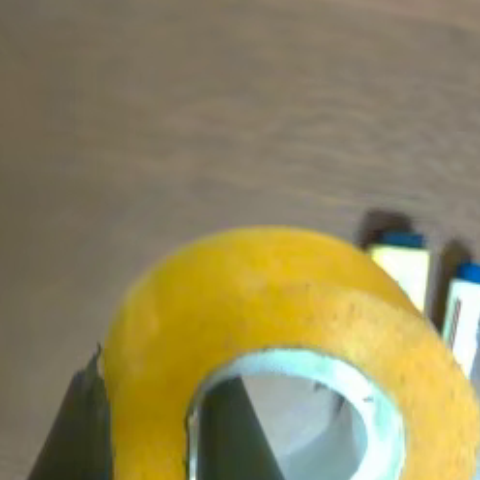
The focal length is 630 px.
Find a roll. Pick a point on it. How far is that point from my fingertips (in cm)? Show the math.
Where the fingertips would meet: pixel (159, 398), depth ≈ 9.5 cm
Roll: pixel (268, 295), depth ≈ 8.0 cm
Forward = object depth − fingertip depth = 8.0 − 9.5 = -1.5 cm
Right of the fingertips ≈ 1.4 cm
Down from the fingertips ≈ -1.9 cm
Straight-line distance = √(forward² + right² + down²) = √((-1.5)² + 1.4² + (-1.9)²) = 2.8 cm
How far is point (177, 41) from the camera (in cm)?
30.3
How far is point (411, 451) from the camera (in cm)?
8.5
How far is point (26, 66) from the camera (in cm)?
30.5
